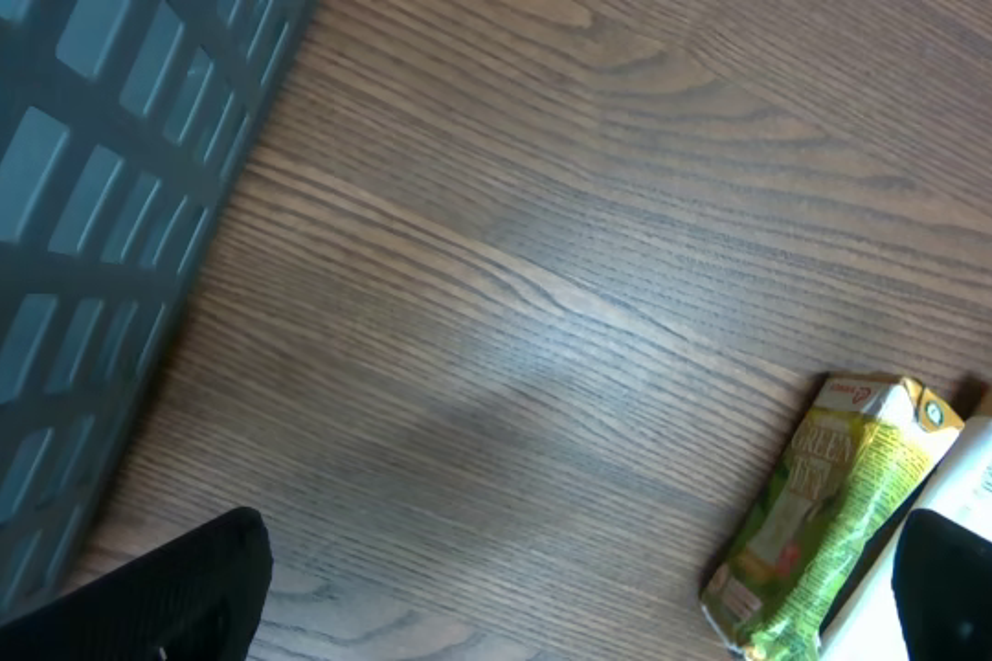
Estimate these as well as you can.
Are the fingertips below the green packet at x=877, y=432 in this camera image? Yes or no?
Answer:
yes
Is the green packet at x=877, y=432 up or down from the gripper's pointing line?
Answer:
down
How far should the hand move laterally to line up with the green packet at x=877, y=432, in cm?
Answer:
right 12.5
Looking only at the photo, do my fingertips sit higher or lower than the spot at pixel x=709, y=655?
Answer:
higher
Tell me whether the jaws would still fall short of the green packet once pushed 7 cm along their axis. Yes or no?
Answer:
yes
